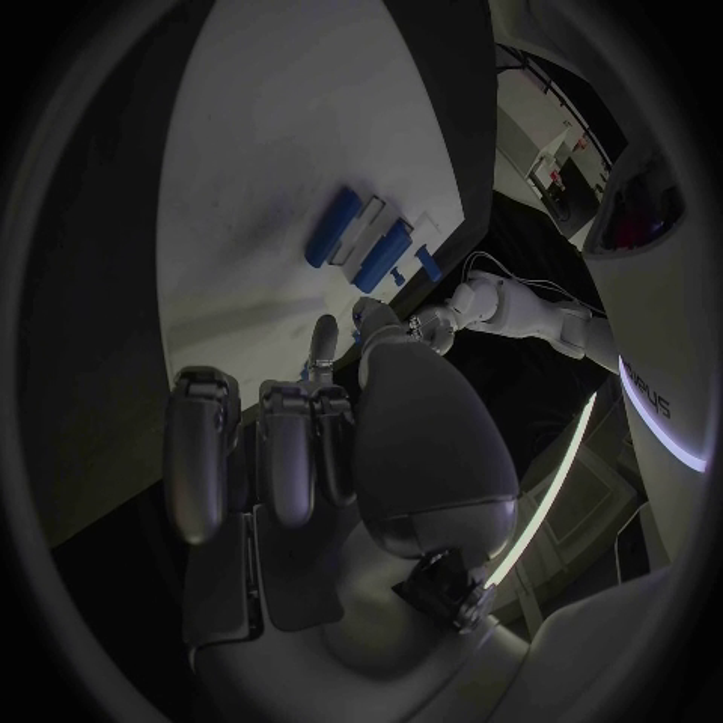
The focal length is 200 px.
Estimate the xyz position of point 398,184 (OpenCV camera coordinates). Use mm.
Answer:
(34, -116, 140)

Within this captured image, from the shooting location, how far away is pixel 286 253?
12.9 centimetres

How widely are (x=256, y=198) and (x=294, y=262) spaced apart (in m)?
0.06

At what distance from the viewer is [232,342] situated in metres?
0.14

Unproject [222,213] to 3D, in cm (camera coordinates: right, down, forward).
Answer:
(-6.4, -5.6, 7.4)

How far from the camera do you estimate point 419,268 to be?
1.257 ft

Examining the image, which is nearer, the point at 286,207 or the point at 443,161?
the point at 286,207

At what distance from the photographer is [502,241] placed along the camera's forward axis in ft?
3.08

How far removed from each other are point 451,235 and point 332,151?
1.090 ft

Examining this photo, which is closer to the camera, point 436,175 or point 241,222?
point 241,222

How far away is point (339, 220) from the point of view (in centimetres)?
12.2

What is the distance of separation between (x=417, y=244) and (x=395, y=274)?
4.6cm

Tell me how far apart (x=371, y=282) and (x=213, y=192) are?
143 millimetres

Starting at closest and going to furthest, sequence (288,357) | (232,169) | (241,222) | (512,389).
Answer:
(232,169) < (241,222) < (288,357) < (512,389)

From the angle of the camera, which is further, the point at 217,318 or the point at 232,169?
the point at 217,318

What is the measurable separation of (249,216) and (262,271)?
0.04 m

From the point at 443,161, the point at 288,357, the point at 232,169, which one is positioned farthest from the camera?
the point at 288,357

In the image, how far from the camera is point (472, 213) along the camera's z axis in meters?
0.30

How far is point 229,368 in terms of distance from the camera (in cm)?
16.0

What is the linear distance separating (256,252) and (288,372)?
0.22 meters

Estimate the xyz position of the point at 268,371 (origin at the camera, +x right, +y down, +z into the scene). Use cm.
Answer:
(-10.8, 1.0, 23.4)

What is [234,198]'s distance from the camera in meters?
0.07

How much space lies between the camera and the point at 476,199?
0.876ft
